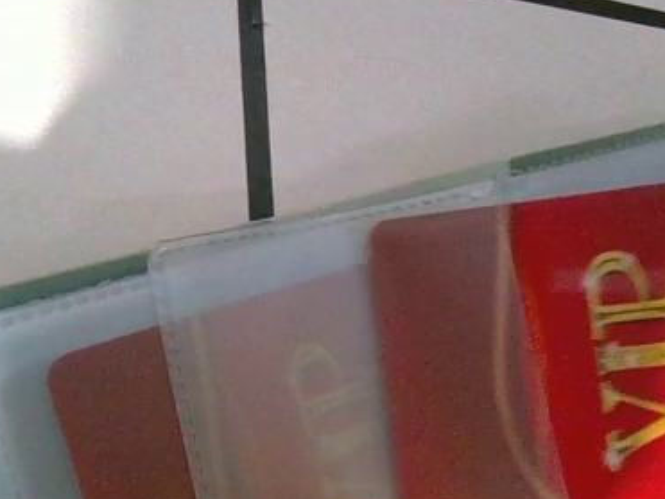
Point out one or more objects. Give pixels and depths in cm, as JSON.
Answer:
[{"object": "red credit card", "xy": [658, 347], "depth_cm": 9.3}]

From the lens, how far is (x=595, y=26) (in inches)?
5.60

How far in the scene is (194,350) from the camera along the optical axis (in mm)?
90

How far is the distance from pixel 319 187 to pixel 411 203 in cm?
1.6

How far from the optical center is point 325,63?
0.376 ft

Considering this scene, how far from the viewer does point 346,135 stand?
0.375 ft

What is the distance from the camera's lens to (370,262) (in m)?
0.100

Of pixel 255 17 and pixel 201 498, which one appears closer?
pixel 201 498

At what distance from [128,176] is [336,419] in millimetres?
44

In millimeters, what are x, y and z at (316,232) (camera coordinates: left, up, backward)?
(2, 2, -100)

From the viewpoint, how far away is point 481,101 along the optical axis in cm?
12.7

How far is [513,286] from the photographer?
0.318ft

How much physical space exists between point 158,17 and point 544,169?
0.070m

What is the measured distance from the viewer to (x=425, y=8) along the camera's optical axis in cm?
12.4

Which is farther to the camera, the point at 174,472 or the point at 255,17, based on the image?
the point at 255,17

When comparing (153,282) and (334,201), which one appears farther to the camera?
(334,201)

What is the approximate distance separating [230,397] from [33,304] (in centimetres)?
2.7

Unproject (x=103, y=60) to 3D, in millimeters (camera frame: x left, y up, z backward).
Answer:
(31, 26, -100)
